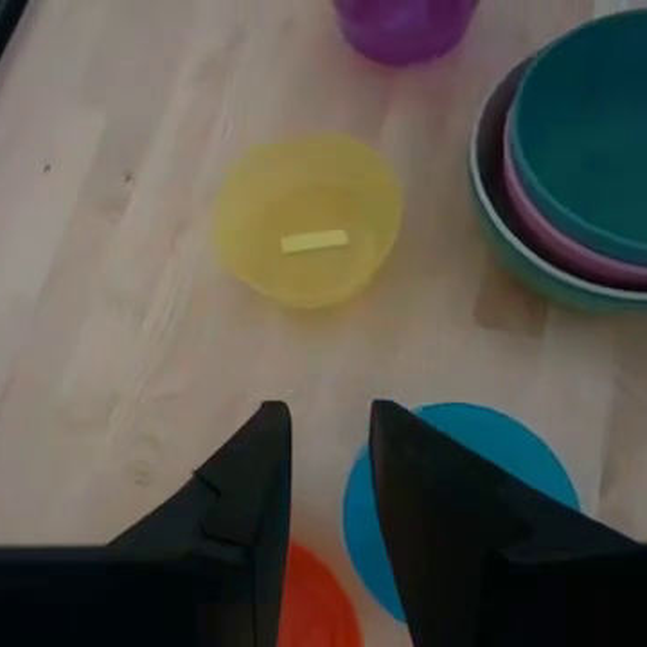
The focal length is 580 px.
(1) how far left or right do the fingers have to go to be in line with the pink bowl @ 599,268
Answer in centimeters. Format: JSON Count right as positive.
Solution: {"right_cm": 14.8}
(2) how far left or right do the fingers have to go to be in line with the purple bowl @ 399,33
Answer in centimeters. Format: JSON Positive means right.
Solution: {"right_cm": 7.3}
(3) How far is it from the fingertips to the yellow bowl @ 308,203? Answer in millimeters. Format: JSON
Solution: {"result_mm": 322}
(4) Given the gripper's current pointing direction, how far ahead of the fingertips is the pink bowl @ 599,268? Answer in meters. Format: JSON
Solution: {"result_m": 0.188}
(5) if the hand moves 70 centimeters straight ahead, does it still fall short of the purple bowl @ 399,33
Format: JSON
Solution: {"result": false}
